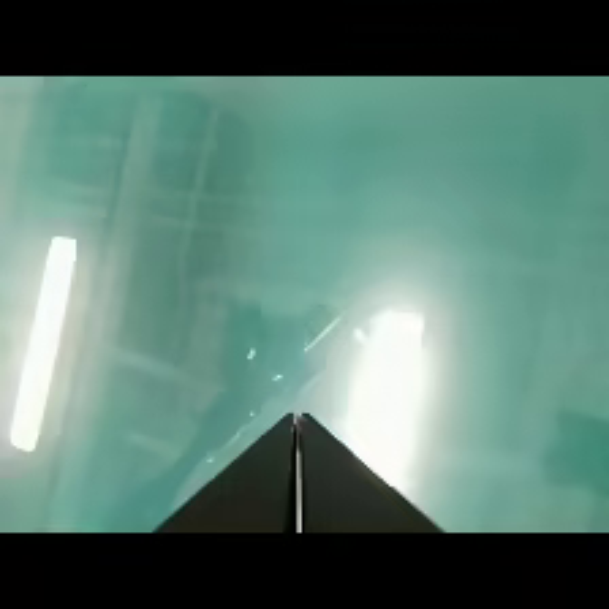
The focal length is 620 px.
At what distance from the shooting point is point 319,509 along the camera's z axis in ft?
0.41

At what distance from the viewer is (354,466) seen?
0.13m

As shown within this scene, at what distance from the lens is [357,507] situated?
11.2 cm

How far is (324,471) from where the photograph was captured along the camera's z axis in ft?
0.42

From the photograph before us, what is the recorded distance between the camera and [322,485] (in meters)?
0.12

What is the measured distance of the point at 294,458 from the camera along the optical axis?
143mm

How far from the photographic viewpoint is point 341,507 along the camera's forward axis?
113 millimetres

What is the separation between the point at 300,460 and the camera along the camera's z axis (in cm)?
14.4
